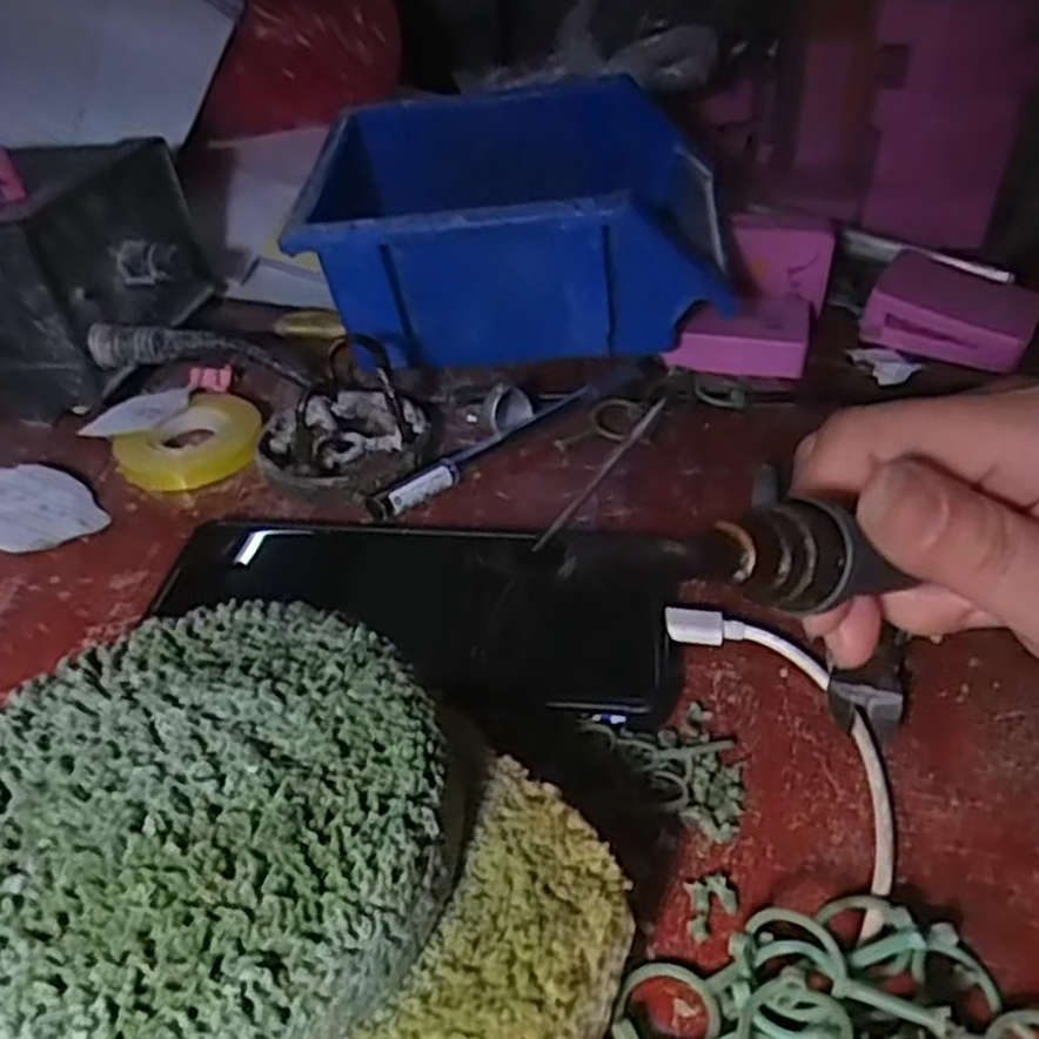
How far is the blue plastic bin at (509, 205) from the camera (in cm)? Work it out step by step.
Edges: (282, 250), (714, 199)
Actual size: about 19.7 cm
Apparent size = sqrt((714 - 282)^2 + (250 - 199)^2) = 435 px
Focal length: about 880 px
Distance from the camera = focal length * actual size / apparent size = 880 * 19.7 / 435 = 39.9 cm
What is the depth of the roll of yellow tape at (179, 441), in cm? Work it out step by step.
Edges: (126, 480), (259, 410)
Actual size: about 6.2 cm
Apparent size = sqrt((259 - 126)^2 + (480 - 410)^2) = 150 px
Distance from the camera = focal length * actual size / apparent size = 880 * 6.2 / 150 = 36.4 cm
